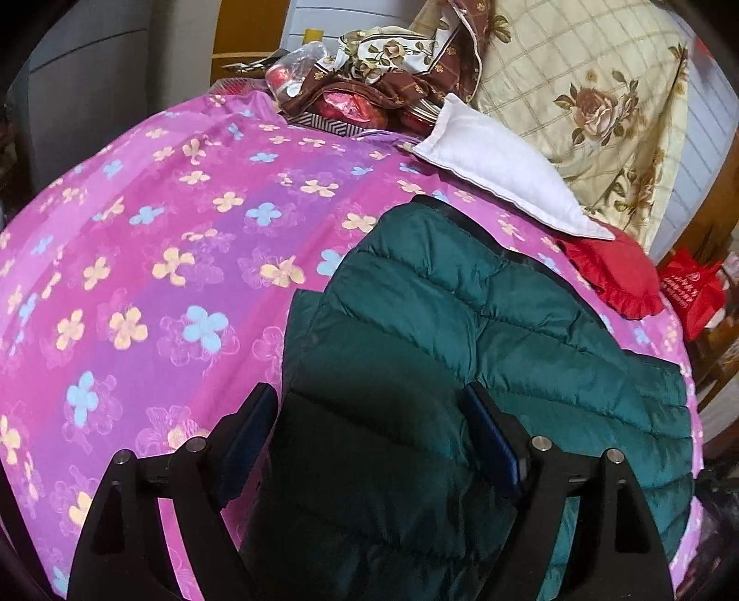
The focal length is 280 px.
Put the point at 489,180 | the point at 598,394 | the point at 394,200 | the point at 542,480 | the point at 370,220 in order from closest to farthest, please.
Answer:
the point at 542,480, the point at 598,394, the point at 370,220, the point at 394,200, the point at 489,180

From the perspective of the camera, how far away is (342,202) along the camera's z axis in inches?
12.74

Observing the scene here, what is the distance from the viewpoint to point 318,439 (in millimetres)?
97

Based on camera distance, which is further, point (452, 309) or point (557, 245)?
point (557, 245)

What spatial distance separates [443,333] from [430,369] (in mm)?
20

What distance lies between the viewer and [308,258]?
25.3 centimetres

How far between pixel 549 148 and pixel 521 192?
1.235 feet

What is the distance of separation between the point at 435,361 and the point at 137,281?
249 millimetres

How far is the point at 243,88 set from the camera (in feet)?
1.700

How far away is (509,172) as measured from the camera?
43.2 cm

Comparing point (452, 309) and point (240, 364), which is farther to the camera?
point (240, 364)

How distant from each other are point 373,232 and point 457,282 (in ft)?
0.177

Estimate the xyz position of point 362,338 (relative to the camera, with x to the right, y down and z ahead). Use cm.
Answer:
(-0.3, 1.2, 12.7)

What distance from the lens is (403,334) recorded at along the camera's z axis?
0.430 feet

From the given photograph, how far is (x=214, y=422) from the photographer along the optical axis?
0.485 feet

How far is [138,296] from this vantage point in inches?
7.14

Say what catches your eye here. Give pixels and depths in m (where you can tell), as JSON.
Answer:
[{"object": "white pillow", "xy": [499, 171], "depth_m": 0.432}, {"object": "floral quilt", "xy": [582, 93]}, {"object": "red frilled cushion", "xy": [614, 273]}, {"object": "pink flowered bedspread", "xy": [162, 259], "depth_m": 0.210}]

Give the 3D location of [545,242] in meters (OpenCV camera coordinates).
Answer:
(0.315, -0.123, 0.430)
